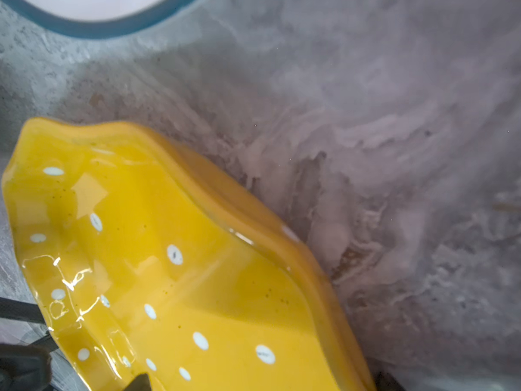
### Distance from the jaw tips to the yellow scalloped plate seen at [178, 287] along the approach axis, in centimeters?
3.5 cm

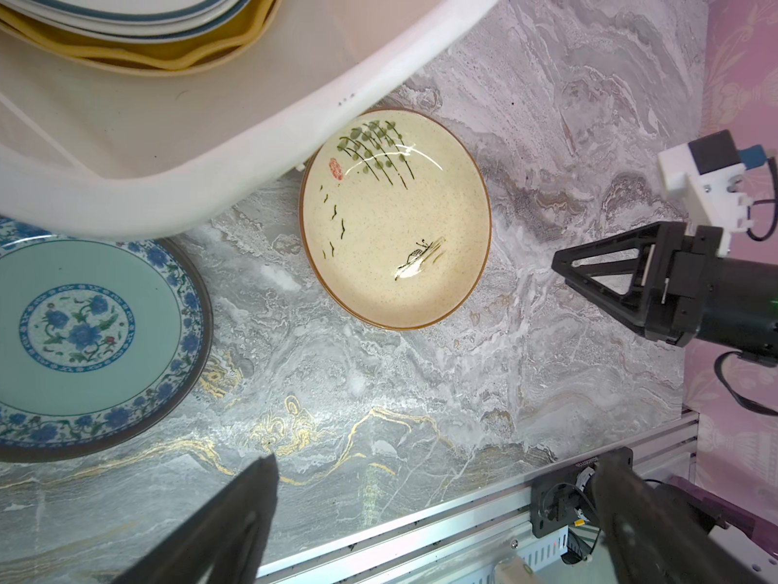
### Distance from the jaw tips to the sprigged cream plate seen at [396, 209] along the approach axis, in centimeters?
24.7 cm

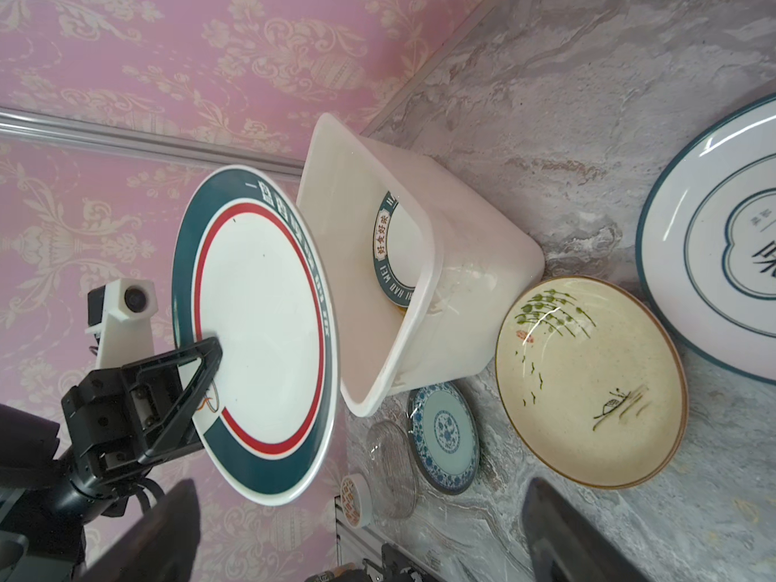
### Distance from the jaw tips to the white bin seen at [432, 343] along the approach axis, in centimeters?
25.0 cm

